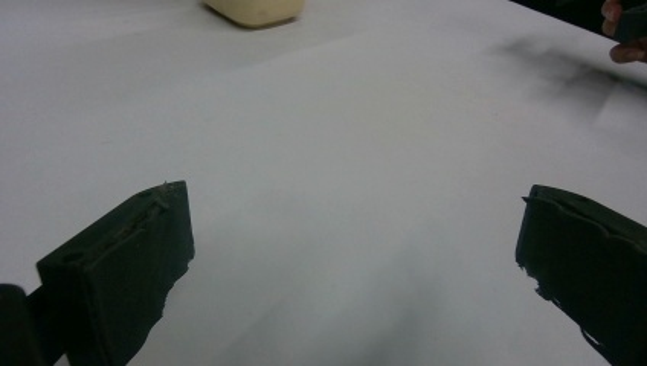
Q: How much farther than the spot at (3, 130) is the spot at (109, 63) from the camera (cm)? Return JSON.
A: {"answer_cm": 6}
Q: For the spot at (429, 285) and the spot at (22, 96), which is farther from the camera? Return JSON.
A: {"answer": "spot at (22, 96)"}
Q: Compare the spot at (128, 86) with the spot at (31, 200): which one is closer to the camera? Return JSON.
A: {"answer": "spot at (31, 200)"}
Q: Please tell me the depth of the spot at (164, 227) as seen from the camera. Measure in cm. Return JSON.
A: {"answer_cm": 7}
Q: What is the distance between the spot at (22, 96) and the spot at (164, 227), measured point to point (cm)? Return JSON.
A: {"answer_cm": 18}
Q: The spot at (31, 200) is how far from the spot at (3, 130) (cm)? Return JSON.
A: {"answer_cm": 5}
